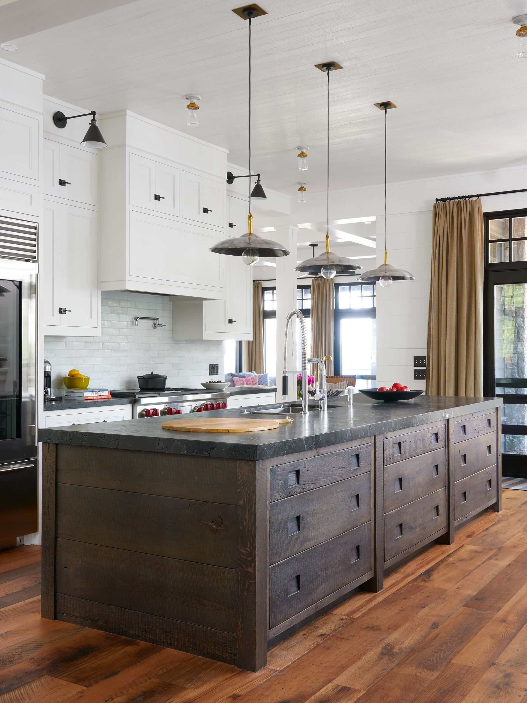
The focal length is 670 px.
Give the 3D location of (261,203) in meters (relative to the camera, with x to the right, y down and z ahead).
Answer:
(-0.02, -1.52, 6.85)

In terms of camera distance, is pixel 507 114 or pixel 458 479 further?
pixel 507 114

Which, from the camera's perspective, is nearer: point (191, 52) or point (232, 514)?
point (232, 514)

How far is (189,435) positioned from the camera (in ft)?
8.46

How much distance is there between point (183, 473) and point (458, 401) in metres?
2.58

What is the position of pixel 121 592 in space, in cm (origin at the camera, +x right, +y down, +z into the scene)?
(-56, 94, 261)

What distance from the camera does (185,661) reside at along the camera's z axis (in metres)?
2.39

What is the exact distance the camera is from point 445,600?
3094 millimetres

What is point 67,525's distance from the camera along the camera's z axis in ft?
9.07

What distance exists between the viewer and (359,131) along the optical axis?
5.20 metres

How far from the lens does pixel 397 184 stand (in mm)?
6785

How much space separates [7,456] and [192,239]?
235 cm

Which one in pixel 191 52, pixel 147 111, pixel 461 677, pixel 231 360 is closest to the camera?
pixel 461 677

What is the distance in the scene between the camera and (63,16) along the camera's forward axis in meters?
2.83

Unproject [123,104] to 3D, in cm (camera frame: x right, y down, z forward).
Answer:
(-98, -174, 469)

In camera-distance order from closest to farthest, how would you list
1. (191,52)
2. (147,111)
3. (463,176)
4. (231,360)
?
(191,52) → (147,111) → (463,176) → (231,360)

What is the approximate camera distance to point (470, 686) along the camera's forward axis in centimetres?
225

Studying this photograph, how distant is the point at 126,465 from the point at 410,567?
180cm

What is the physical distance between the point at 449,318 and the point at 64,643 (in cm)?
478

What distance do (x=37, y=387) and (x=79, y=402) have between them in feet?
1.32

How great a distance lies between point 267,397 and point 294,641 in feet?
13.0

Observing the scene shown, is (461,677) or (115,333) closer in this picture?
(461,677)

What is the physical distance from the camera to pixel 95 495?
8.83ft
